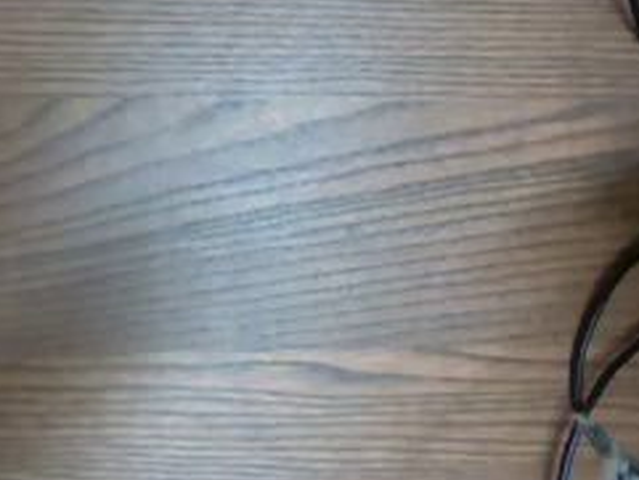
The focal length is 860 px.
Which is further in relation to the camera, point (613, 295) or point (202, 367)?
point (613, 295)

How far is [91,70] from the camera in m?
0.388

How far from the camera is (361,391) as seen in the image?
0.426 metres

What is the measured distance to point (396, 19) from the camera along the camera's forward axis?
1.393 feet

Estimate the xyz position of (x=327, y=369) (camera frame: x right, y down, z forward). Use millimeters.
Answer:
(2, 62, 421)

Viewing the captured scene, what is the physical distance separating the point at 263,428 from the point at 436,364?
90mm

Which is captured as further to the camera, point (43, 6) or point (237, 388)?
point (237, 388)

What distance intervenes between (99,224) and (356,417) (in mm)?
155

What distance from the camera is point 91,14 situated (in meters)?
0.387

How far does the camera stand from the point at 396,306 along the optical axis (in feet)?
1.406

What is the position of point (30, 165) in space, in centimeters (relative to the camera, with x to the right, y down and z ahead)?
(-13.3, -3.4, 38.2)

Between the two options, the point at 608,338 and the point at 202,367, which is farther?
the point at 608,338

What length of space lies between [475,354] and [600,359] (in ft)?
0.217

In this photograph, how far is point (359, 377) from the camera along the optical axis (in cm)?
42.5

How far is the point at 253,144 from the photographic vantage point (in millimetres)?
408

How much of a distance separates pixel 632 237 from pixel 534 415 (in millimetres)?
102

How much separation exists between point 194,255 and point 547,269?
0.176m

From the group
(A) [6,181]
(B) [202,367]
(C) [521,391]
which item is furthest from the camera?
(C) [521,391]

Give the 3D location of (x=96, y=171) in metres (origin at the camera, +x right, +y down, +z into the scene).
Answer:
(-0.104, -0.032, 0.390)

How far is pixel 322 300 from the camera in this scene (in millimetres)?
419

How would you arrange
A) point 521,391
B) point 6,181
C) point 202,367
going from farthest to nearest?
point 521,391
point 202,367
point 6,181

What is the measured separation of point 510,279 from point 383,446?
0.103 metres

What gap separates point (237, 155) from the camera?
40.7 centimetres
